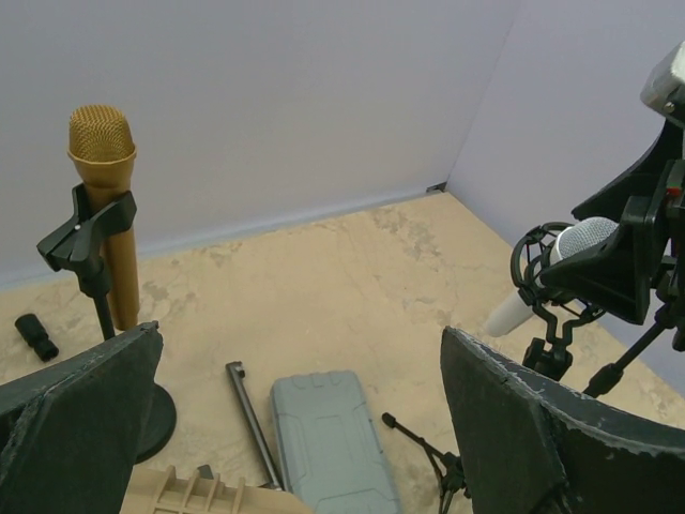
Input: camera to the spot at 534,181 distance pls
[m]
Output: 0.943m.
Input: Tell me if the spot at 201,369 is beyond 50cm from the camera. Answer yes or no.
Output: Yes.
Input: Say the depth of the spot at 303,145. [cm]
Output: 82.4cm.
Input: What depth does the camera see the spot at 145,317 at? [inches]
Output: 26.5in.
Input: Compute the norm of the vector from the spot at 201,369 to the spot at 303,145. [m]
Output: 0.426m.
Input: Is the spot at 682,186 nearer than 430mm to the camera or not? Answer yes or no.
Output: Yes.
